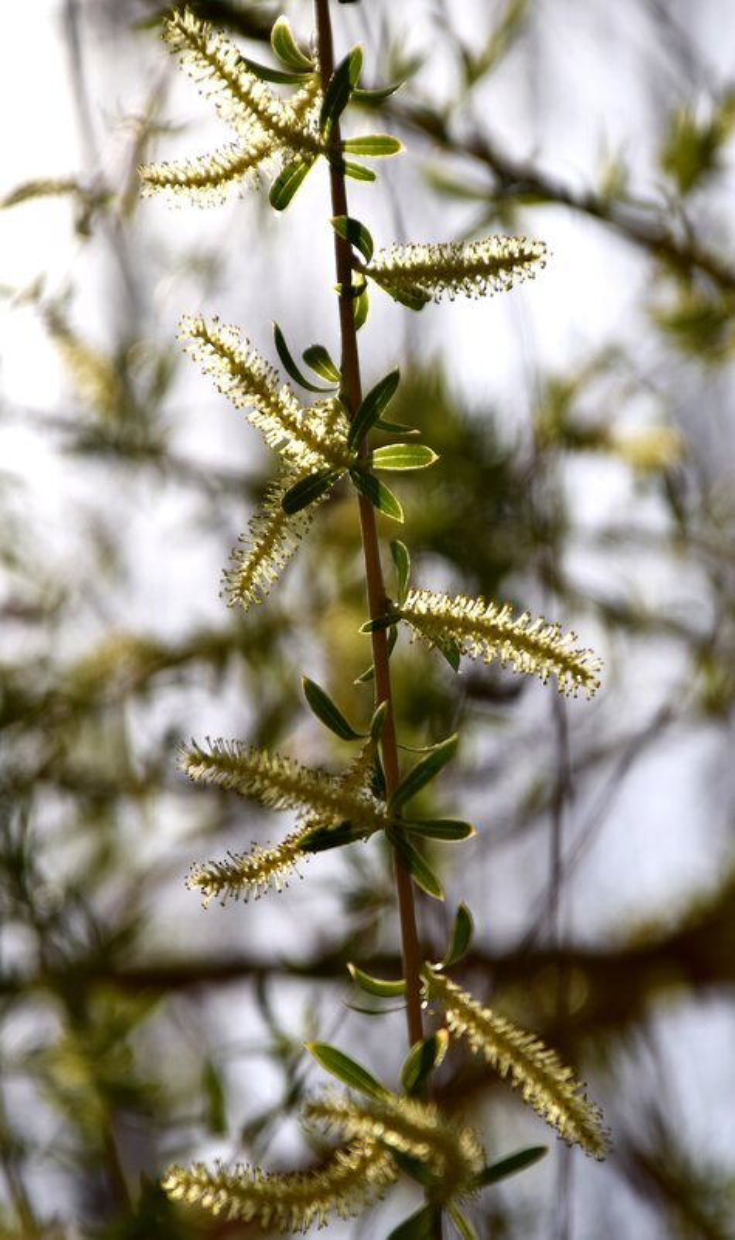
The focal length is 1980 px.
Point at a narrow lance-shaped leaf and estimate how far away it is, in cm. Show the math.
Pixel: (345, 1069)
Opposite edges: (307, 1042), (384, 1096)
Span in pixels = √((384 - 307)² + (1096 - 1042)²) = 94 px
Actual span ≈ 1.2 cm
Distance = focal length × actual span / span in pixels = 1980 × 1.2 / 94 = 25.3 cm
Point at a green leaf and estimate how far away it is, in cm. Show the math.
Pixel: (339, 90)
Opposite edges: (322, 132), (358, 47)
Span in pixels = √((358 - 322)² + (132 - 47)²) = 92 px
Actual span ≈ 1.1 cm
Distance = focal length × actual span / span in pixels = 1980 × 1.1 / 92 = 23.7 cm
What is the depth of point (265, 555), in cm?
23.7
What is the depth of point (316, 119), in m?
0.248
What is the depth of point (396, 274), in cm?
23.9
